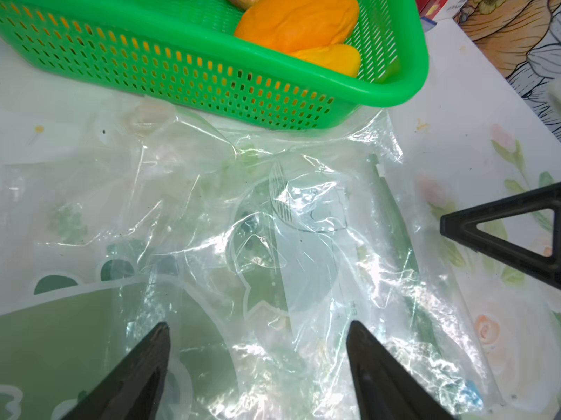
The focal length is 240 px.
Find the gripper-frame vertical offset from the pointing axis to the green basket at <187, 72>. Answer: Up: 9.0 centimetres.
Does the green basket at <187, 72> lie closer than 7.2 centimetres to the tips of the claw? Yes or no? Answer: No.
